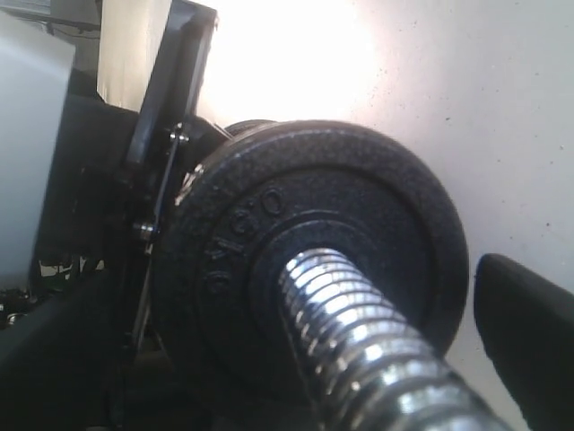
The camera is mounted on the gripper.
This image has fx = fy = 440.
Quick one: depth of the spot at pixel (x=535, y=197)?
15.3 cm.
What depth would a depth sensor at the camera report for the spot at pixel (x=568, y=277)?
14.2 cm.
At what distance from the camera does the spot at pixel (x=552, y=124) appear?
14.9 cm.
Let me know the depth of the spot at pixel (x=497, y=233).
16.4 cm.
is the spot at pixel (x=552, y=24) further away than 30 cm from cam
No.
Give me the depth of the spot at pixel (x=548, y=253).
14.8 cm.
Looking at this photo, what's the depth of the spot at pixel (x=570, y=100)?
14.4 cm.
